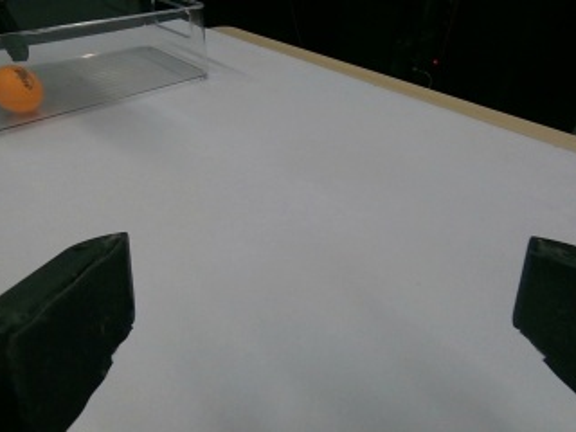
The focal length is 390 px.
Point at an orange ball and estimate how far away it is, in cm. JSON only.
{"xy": [15, 85], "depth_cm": 34.7}
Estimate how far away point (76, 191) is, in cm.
28.1
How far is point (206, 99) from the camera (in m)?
0.414
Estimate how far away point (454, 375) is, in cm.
18.1
